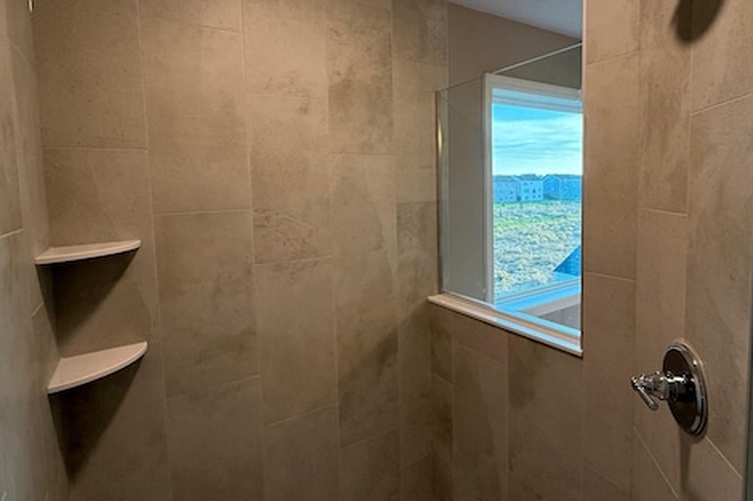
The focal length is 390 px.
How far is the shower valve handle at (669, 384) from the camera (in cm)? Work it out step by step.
Edges: (645, 374), (698, 437)
Real size ≈ 16.7 cm
Apparent size = √((698 - 645)² + (437 - 374)²) = 82 px
Distance from the camera = focal length · real size / apparent size = 390 · 16.7 / 82 = 79.4 cm
